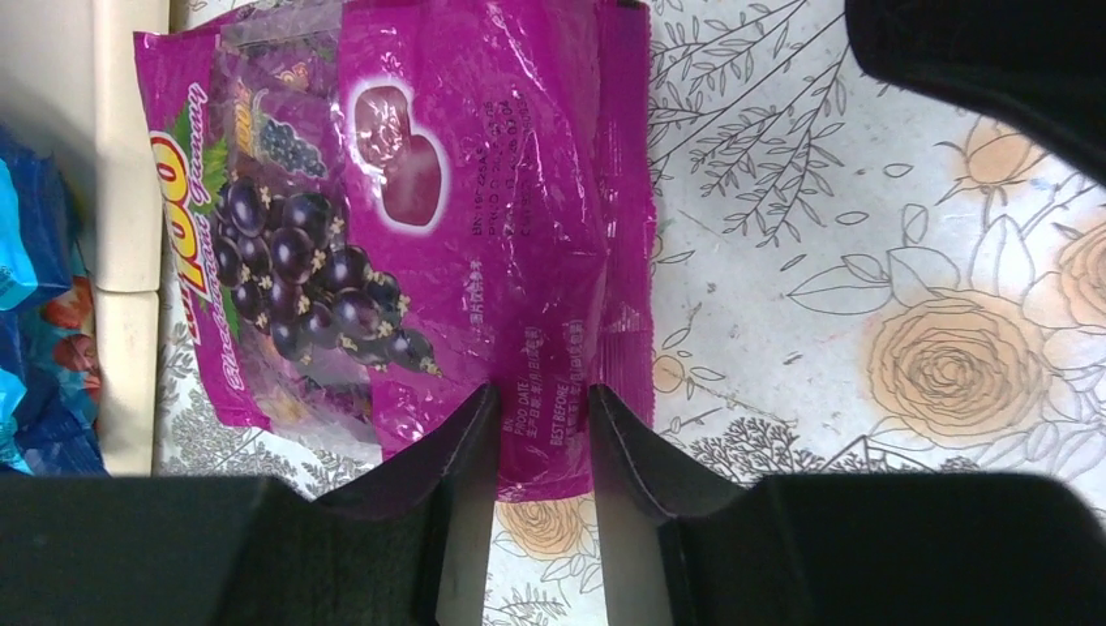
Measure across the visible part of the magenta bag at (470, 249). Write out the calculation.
Real size ≈ 15.0 cm
Edge pixels: (175, 249), (648, 249)
Apparent size = 648 − 175 = 473 px
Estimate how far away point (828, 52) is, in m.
0.14
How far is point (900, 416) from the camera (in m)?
0.15
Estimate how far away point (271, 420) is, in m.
0.18
